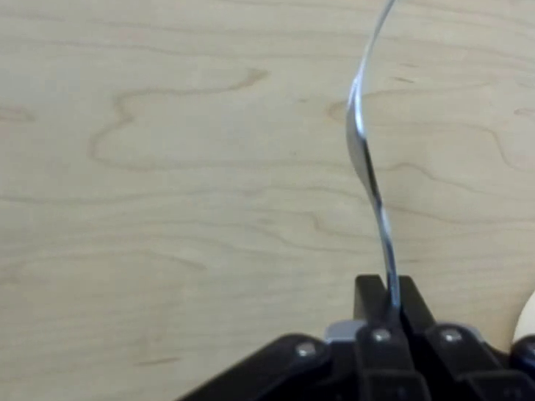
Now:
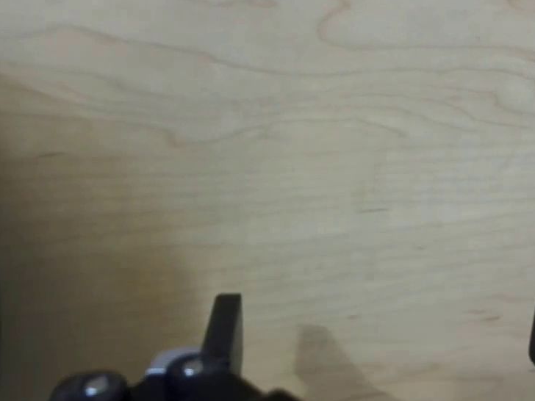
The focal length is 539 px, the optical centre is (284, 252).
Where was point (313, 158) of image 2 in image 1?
[80, 302]
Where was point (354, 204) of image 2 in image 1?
[136, 355]
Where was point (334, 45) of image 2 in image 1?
[110, 166]
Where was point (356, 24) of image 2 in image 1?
[140, 141]
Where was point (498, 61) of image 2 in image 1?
[318, 179]
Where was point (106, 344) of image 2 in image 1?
out of view
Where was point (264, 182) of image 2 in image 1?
[8, 337]
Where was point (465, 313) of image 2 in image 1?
out of view
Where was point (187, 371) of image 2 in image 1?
on the gripper
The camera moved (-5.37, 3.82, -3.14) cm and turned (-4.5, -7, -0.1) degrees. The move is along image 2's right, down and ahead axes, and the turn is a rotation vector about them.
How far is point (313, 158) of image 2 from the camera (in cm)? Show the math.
In image 1: (80, 302)
Lens distortion: small
Without the rotation = (80, 302) rotated by (4.5, 7, 0.1) degrees = (153, 258)
Shift in x = 153 − 313 = -160 px
Pixels from centre = 153 − 284 = -131 px
Depth = (focal length × move right − pixels from centre × move ahead) ÷ shift = (539 × (-5.37) − (-131) × (-3.14)) ÷ (-160) = (-2894.43 − 411.34) ÷ (-160) = -3305.77 ÷ (-160) = 20.7 cm
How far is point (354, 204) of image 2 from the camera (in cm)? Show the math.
In image 1: (136, 355)
Lens distortion: small
Without the rotation = (136, 355) rotated by (4.5, 7, 0.1) degrees = (206, 309)
Shift in x = 206 − 354 = -148 px
Pixels from centre = 206 − 284 = -78 px
Depth = (focal length × move right − pixels from centre × move ahead) ÷ shift = (539 × (-5.37) − (-78) × (-3.14)) ÷ (-148) = (-2894.43 − 244.92) ÷ (-148) = -3139.35 ÷ (-148) = 21.2 cm
